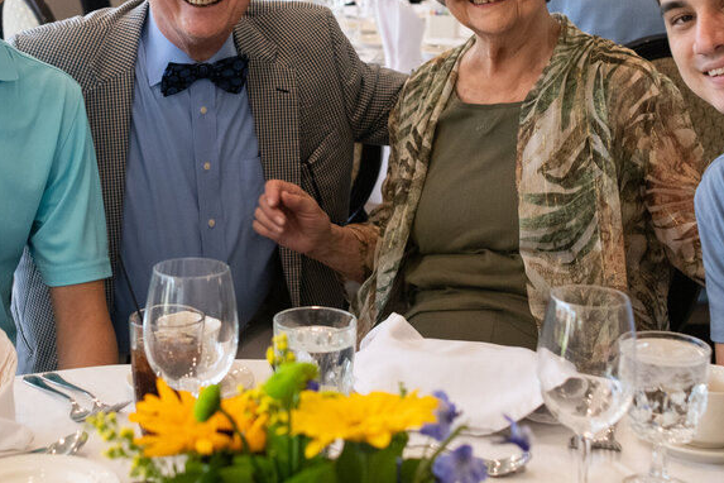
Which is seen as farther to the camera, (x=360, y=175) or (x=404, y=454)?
(x=360, y=175)

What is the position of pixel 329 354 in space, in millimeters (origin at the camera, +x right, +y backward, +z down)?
(-34, -1335, 115)

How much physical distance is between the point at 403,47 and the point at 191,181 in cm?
125

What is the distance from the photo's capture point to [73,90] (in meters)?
2.00

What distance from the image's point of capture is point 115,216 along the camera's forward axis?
226 cm

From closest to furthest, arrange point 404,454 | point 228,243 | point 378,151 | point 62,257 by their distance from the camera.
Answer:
point 404,454 → point 62,257 → point 228,243 → point 378,151

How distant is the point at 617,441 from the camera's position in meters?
1.46

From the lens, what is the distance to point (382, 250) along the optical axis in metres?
2.26

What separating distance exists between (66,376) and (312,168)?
90 centimetres

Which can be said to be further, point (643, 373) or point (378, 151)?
point (378, 151)

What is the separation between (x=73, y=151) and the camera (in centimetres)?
197

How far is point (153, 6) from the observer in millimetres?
2291

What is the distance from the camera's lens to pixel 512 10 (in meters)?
2.20

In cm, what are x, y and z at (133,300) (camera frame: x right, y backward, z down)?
(-40, -228, 10)

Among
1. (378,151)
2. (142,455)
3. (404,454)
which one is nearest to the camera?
(142,455)

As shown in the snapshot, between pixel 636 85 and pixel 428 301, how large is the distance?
50 centimetres

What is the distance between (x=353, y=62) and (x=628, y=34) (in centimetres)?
105

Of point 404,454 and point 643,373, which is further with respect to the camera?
point 643,373

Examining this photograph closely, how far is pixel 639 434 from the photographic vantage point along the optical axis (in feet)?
4.20

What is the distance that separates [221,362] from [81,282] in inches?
26.4

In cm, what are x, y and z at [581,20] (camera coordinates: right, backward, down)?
(57, -331, -57)

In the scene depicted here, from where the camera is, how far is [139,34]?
91.3 inches

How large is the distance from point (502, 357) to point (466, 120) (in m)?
0.82
